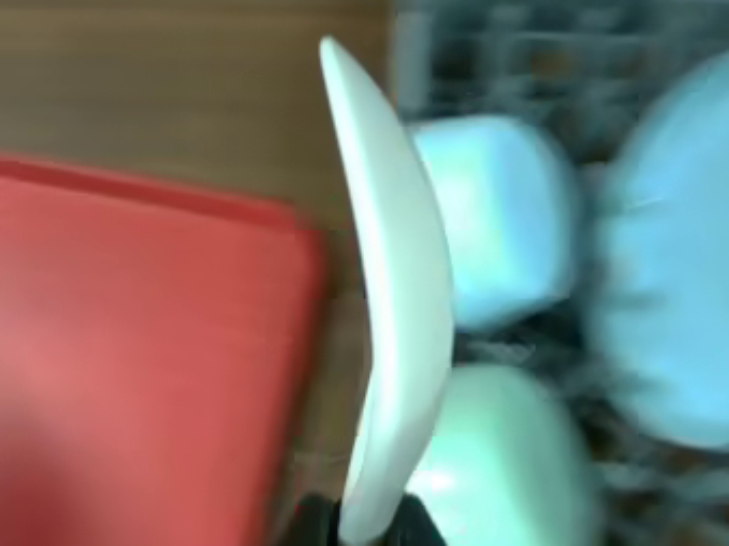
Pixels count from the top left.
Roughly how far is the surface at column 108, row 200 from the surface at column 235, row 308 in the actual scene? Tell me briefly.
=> Roughly 124 millimeters in a straight line.
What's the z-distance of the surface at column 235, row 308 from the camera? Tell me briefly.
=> 446 millimeters from the camera.
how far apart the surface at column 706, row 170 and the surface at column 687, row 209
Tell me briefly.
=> 23 millimeters
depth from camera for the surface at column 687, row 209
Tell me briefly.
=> Estimated at 377 millimeters.
